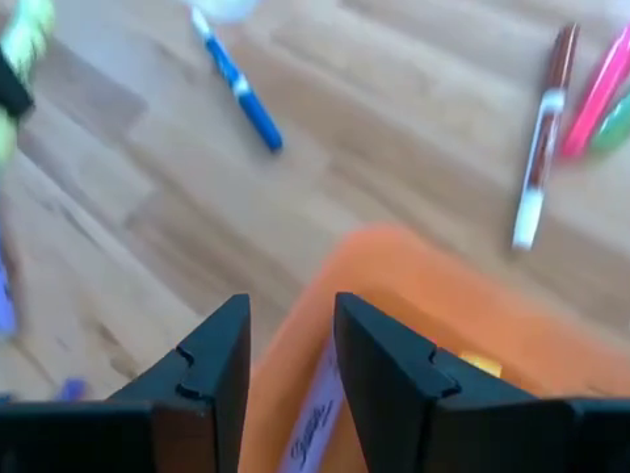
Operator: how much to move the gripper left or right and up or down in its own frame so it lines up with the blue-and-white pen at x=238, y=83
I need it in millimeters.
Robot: 24 millimetres left and 51 millimetres up
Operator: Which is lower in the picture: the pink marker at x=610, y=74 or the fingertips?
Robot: the fingertips
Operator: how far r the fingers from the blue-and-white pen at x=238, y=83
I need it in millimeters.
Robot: 216 millimetres
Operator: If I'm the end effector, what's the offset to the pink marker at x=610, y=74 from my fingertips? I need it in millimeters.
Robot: 185 millimetres right, 58 millimetres up and 153 millimetres forward
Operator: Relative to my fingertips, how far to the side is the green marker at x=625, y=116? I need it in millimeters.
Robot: 191 millimetres right
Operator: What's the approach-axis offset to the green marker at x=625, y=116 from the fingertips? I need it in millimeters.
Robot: 143 millimetres
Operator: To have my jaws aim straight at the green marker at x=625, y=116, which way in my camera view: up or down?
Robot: up
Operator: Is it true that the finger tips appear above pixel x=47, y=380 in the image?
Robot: yes
